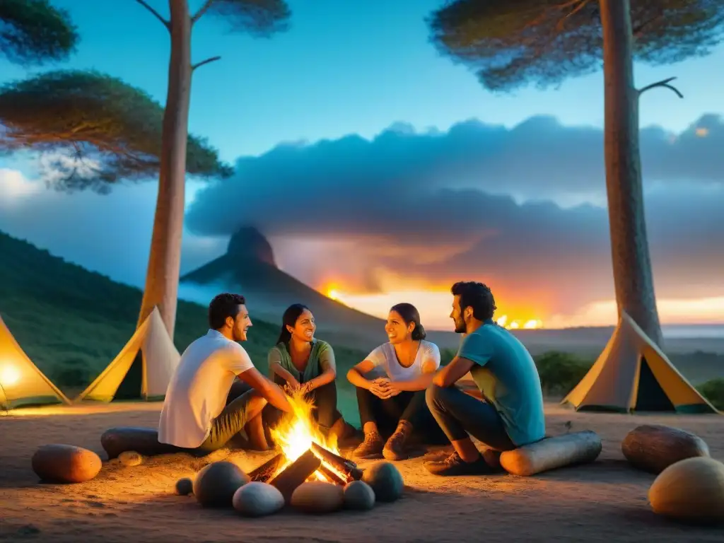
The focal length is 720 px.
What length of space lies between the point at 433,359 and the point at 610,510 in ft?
5.60

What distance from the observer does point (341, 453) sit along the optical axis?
4516 millimetres

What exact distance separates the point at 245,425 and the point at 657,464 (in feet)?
7.88

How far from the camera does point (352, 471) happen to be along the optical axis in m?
3.29

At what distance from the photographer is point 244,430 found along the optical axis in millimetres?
4621

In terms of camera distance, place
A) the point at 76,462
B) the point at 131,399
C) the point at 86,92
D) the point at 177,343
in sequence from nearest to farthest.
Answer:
the point at 76,462, the point at 131,399, the point at 86,92, the point at 177,343

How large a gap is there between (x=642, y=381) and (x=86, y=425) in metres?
5.21

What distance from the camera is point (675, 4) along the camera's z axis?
925cm

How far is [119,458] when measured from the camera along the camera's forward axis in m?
4.17

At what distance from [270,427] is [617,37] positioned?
21.7ft

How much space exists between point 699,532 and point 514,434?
1206 millimetres

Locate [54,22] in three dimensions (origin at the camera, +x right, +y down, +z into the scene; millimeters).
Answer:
(-4861, -3923, 11305)

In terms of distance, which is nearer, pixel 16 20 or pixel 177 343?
pixel 16 20

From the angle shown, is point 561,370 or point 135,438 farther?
point 561,370

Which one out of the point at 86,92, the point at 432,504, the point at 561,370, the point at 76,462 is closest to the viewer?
the point at 432,504

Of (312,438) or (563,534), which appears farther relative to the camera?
(312,438)

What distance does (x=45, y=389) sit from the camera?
7531 millimetres

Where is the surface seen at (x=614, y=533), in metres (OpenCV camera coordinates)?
(0.92, 0.96, 2.62)

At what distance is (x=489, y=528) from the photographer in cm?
269

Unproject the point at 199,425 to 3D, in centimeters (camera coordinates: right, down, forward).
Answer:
(-89, 84, 391)

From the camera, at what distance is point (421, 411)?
4559 millimetres

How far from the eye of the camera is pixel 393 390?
4449 millimetres

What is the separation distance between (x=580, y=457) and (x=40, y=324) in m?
14.4
